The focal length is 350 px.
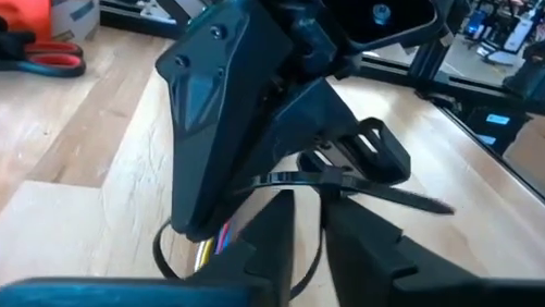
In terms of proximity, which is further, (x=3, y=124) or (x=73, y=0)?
(x=73, y=0)

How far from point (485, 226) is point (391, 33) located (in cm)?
23.8

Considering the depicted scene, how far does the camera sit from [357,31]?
134 mm

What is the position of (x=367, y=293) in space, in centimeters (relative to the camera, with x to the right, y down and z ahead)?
(1.8, 2.7, 6.9)

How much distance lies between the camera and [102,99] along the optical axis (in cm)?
31.5

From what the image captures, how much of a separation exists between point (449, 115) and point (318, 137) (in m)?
0.435

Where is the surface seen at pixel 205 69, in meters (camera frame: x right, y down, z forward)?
(-0.025, -0.032, 0.132)

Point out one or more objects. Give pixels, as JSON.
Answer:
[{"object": "zip tie", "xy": [359, 187]}]

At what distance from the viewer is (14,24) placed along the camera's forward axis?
1.202 feet

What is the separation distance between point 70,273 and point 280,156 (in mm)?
122

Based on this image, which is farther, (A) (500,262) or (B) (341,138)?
(A) (500,262)

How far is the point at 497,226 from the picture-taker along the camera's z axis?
0.301 meters

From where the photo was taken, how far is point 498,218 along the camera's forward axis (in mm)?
313

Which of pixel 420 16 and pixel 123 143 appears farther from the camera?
pixel 123 143

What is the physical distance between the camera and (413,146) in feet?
1.301

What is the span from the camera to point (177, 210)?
11.2 cm

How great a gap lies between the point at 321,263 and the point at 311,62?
13.0cm

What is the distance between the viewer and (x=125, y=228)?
8.04 inches
